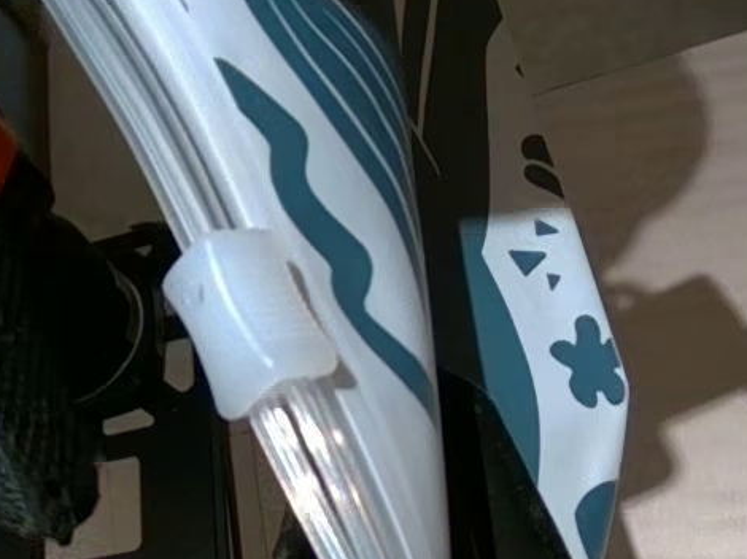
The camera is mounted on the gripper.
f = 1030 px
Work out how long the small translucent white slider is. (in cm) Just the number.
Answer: 1.2
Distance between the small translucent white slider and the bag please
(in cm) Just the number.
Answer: 1.6
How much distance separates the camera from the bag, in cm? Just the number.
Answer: 7.7
